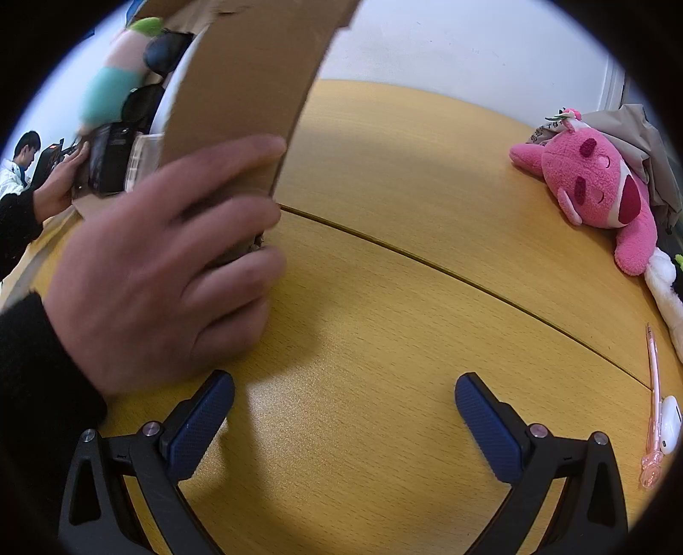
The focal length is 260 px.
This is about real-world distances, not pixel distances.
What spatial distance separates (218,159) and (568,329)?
21.5cm

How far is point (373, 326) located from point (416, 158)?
8.64 inches

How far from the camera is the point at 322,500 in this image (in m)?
0.079

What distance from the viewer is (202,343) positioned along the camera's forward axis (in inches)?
4.04

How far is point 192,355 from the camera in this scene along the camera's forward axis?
0.337 feet

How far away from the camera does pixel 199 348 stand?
0.103 meters

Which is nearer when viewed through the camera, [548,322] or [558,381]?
[558,381]

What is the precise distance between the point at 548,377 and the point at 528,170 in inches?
12.28

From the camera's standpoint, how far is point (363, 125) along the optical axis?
320 millimetres

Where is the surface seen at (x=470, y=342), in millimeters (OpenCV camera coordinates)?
(65, 24, 122)

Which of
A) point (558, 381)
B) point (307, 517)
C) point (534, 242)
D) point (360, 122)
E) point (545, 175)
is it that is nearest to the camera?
point (307, 517)

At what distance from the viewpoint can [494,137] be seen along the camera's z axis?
35.8 cm

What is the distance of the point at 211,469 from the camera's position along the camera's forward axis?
0.084 metres

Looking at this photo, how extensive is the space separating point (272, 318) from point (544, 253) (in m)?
0.208

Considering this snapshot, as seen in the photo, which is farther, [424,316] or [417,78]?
[417,78]

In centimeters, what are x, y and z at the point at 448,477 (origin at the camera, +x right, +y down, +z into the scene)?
(4.3, 7.5, 8.3)

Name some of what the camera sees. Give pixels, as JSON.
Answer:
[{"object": "pink pen", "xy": [653, 401]}, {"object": "person", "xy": [21, 167]}, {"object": "grey cloth", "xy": [631, 132]}, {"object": "white earbud case", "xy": [669, 422]}, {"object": "pink plush", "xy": [598, 183]}]

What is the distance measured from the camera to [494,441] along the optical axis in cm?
6.7
